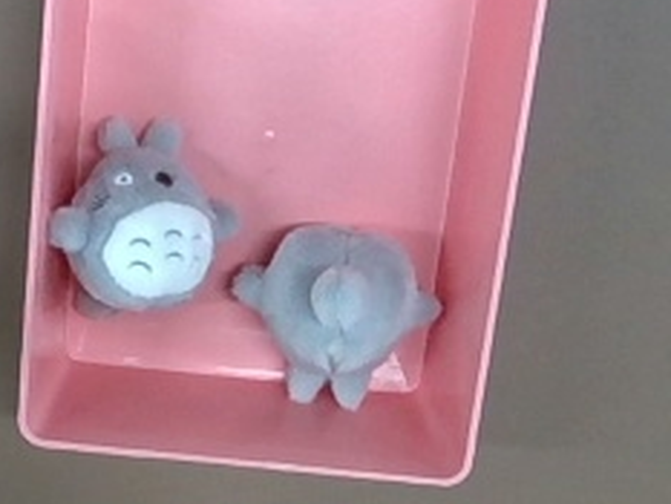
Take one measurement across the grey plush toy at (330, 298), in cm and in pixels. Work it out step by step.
Actual size ≈ 8.5 cm
Edge pixels: (289, 237), (375, 366)
Apparent size = √((375 − 289)² + (366 − 237)²) = 155 px
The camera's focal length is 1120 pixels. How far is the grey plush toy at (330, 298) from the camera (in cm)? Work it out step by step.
Depth = focal length × actual size / apparent size = 1120 × 8.5 / 155 = 61.4 cm
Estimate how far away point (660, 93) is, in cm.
63.8
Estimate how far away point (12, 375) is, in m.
0.69
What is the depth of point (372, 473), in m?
0.59
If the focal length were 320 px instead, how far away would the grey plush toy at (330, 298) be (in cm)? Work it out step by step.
Depth = focal length × actual size / apparent size = 320 × 8.5 / 155 = 17.5 cm
